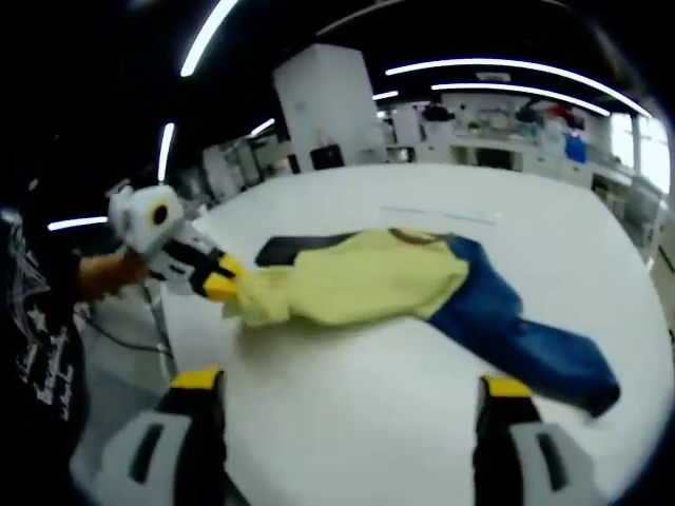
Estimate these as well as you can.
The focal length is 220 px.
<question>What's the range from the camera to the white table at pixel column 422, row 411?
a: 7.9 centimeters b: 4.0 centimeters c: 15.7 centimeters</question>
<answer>c</answer>
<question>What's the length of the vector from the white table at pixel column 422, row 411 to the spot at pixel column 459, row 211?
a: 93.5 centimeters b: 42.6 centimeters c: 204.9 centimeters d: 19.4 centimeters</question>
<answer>b</answer>
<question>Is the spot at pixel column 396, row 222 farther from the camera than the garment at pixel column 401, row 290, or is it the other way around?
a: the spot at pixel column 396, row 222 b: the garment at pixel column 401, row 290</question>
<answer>a</answer>
